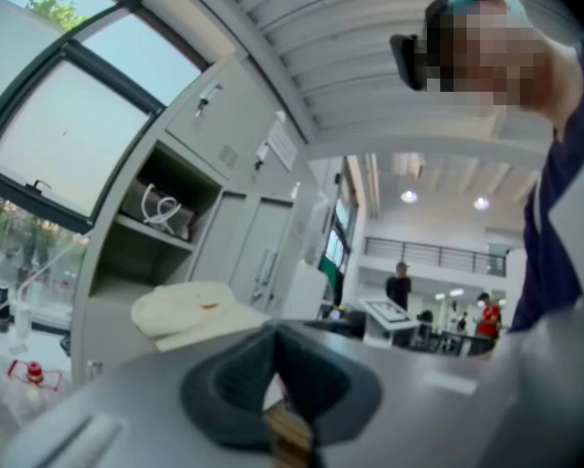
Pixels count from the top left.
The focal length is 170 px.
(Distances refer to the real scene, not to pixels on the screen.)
So how far is point x=217, y=157 from point x=364, y=120? A rough figure will do.
=> Approx. 1.8 m
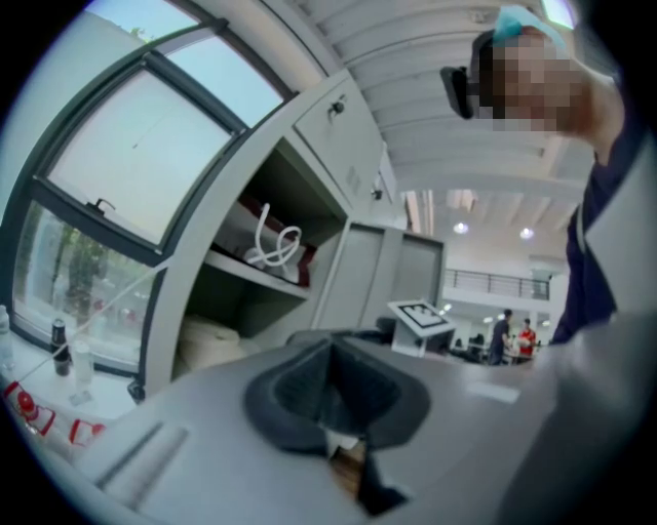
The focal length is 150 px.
So how far is point x=473, y=264 from point x=456, y=174? A rough figure will do.
=> Approx. 5.4 m
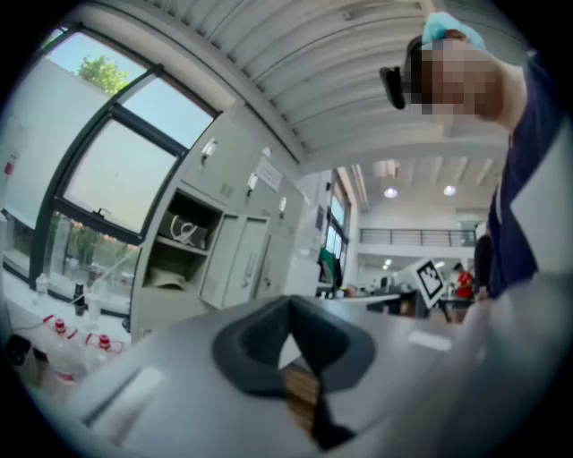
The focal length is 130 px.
So how far is point x=215, y=273 from point x=192, y=292? A rough figure will do.
=> Approx. 0.2 m
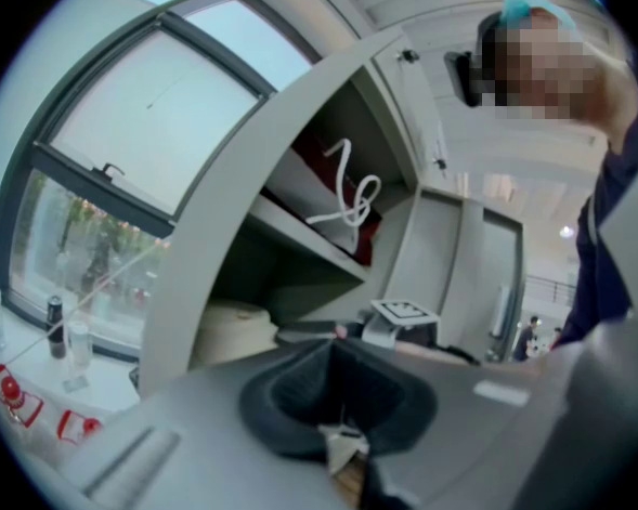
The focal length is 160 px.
So how far is point x=417, y=179 from point x=470, y=263? A rough figure will do.
=> Approx. 0.2 m
